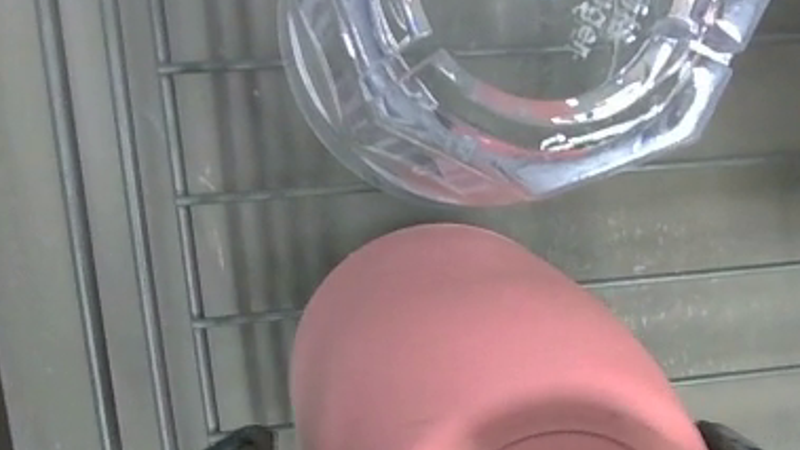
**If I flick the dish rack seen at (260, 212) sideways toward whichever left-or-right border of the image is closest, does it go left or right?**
Left.

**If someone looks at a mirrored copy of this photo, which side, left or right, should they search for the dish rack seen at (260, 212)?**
Right.

